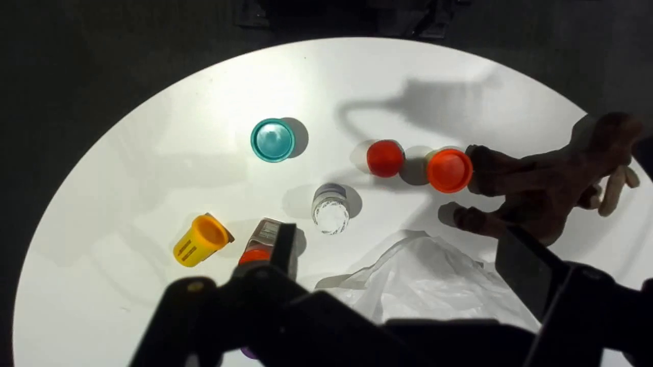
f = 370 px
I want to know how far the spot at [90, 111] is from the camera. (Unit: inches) 49.7
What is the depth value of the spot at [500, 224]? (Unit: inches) 17.2
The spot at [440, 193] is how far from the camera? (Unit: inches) 19.2
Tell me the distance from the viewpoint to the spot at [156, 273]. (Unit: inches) 20.3
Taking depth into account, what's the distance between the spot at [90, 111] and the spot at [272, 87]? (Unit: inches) 43.1
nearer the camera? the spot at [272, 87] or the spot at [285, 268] spot at [285, 268]
